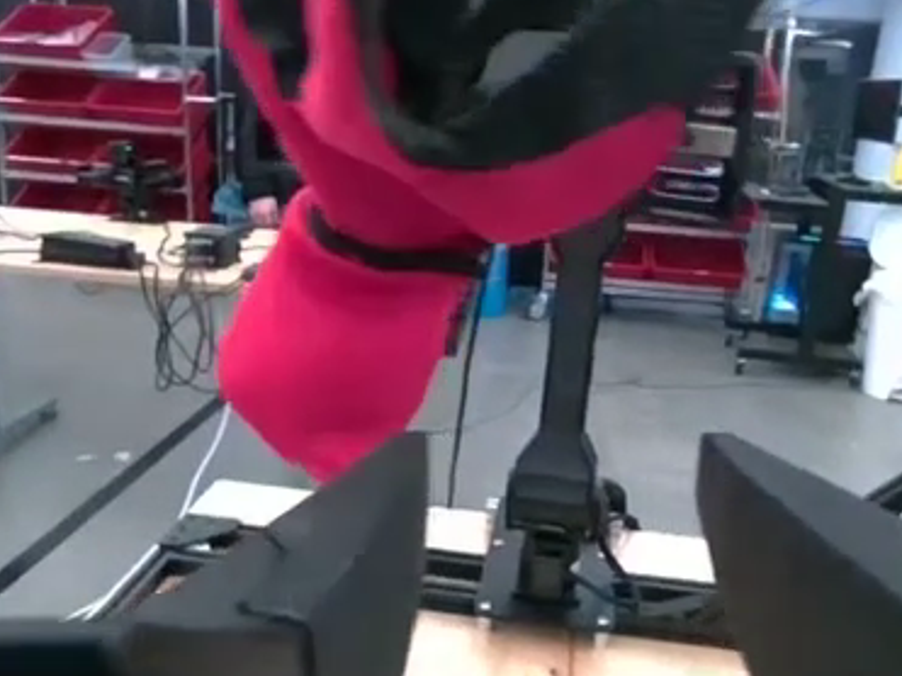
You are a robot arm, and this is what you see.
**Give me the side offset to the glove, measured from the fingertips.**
Left: 0.020 m.

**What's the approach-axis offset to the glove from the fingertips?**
0.066 m.

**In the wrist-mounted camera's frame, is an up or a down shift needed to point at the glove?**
Up.

